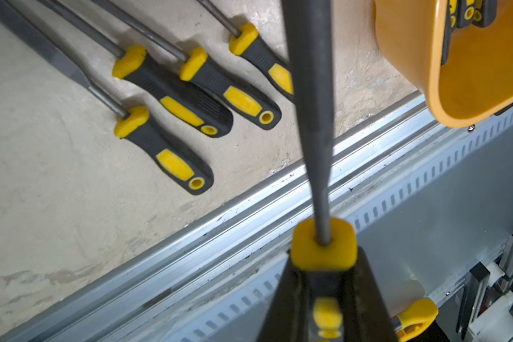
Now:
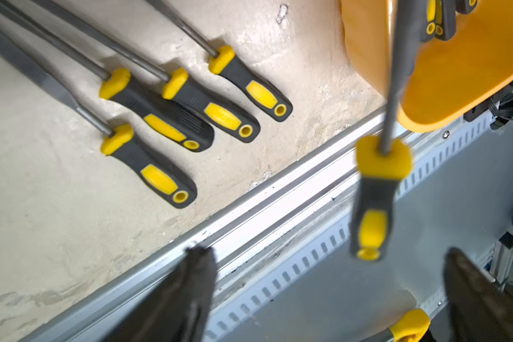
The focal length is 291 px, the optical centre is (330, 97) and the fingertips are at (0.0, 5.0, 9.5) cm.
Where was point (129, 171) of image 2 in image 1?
[144, 155]
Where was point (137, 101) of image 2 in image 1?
[153, 81]
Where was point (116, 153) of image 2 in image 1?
[130, 136]
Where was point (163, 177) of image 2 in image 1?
[179, 162]
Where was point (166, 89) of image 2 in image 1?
[183, 70]
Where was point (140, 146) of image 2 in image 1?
[156, 129]
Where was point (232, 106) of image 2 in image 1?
[253, 90]
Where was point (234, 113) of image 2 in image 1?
[255, 98]
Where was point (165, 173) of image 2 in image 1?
[181, 159]
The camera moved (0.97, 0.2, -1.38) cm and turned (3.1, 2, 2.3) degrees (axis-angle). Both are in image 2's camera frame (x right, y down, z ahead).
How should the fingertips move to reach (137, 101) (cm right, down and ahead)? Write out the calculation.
Same point in image 1: (153, 81)
Lens distortion: small
With the camera's turn undone = (153, 81) rotated by (-3.1, -2, -2.3) degrees = (139, 104)
Parallax in y = 104 − 101 = 3 px, too small to triangulate
Depth by eye ≈ 13.7 cm
Right of the camera = (x − centre x) × depth / focal length = (137 − 330) × 13.7 / 291 = -9.1 cm
Down from the camera = (y − centre y) × depth / focal length = (101 − 97) × 13.7 / 291 = 0.2 cm
From the fingertips = (right, down, depth) − fingertips = (-9.1, 0.2, 13.7) − (0.0, 5.0, 9.5) = (-9.1, -4.8, 4.2) cm
Would the fingertips close on that exact spot? no
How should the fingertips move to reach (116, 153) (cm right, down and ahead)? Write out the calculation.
Same point in image 1: (130, 136)
Lens distortion: small
With the camera's turn undone = (130, 136) rotated by (-3.1, -2, -2.3) degrees = (115, 162)
Parallax in y = 162 − 153 = 9 px, too small to triangulate
Depth by eye ≈ 14.4 cm
Right of the camera ≈ -10.6 cm
Down from the camera ≈ 2.6 cm
From the fingertips = (right, down, depth) − fingertips = (-10.6, 2.6, 14.4) − (0.0, 5.0, 9.5) = (-10.6, -2.4, 4.9) cm
Would the fingertips close on that exact spot? no
